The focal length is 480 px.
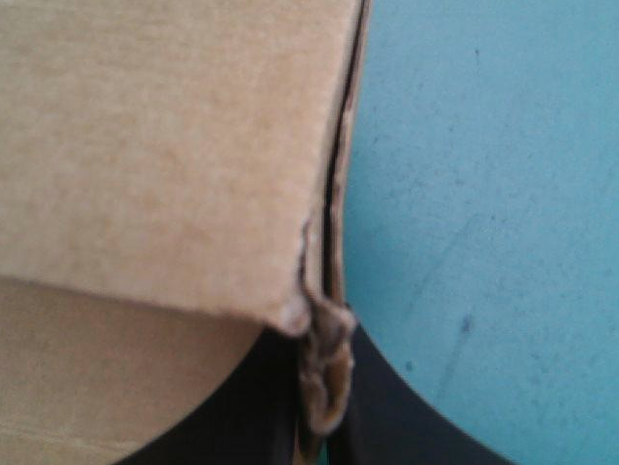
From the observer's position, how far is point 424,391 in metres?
0.266

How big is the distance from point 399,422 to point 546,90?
0.239m

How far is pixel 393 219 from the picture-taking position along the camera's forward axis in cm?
26.3

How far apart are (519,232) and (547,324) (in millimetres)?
51

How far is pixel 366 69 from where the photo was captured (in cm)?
26.0

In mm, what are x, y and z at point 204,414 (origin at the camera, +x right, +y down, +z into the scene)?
(-16, 27, 74)

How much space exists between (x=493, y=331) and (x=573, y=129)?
0.379ft

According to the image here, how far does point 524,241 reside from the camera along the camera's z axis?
0.260 metres

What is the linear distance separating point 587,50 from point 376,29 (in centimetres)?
11.1

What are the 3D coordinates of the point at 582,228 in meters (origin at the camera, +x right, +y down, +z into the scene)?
(0.144, -0.003, 0.258)

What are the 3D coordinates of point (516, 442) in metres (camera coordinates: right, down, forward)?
(0.110, 0.111, 0.264)

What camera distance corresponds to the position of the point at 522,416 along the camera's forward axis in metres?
0.264

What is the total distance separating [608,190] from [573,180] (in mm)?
19

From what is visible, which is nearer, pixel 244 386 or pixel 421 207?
pixel 244 386

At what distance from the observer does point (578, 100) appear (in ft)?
0.838

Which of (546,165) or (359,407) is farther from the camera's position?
(546,165)

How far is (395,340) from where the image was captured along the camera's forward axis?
266mm

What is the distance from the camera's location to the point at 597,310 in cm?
26.0

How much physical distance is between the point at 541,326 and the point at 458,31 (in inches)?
6.44

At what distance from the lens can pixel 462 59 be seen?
0.257 metres

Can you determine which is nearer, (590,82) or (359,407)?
(359,407)
